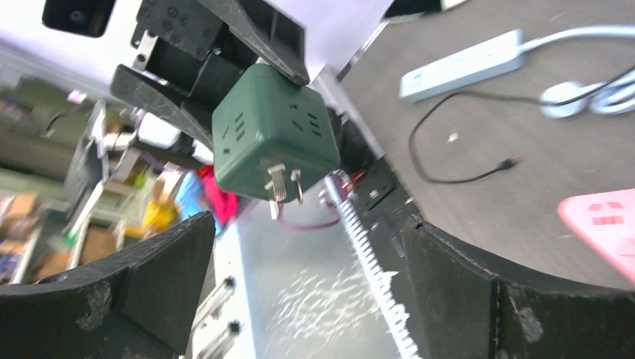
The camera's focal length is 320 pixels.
[request] camera to the spot at (52, 149) distance pls
In centimeters, please. Use a full sentence.
[reply] Along the camera's viewing axis, the spot at (52, 149) is 325.2 centimetres out.
[request] camera to the spot at (274, 172) distance pls
In centimeters, please. Use a full sentence.
[reply] Along the camera's viewing axis, the spot at (274, 172) is 17.2 centimetres out.
[request] camera to the spot at (257, 119) distance pls
In centimeters, please. Use a full sentence.
[reply] Along the camera's viewing axis, the spot at (257, 119) is 16.2 centimetres out.
[request] camera to the spot at (64, 313) distance pls
In centimeters, please. Use a full sentence.
[reply] Along the camera's viewing axis, the spot at (64, 313) is 6.0 centimetres out.
[request] camera to the spot at (338, 274) distance pls
In centimeters, please. Use a full sentence.
[reply] Along the camera's viewing axis, the spot at (338, 274) is 55.3 centimetres out.
[request] camera to the spot at (103, 298) distance pls
In centimeters, please. Use a full sentence.
[reply] Along the camera's viewing axis, the spot at (103, 298) is 7.2 centimetres out.
[request] Tell me the distance from the viewpoint to the spot at (143, 290). In centimeters, please. Use a full sentence.
[reply] From where the picture was taken, the spot at (143, 290) is about 8.8 centimetres away.
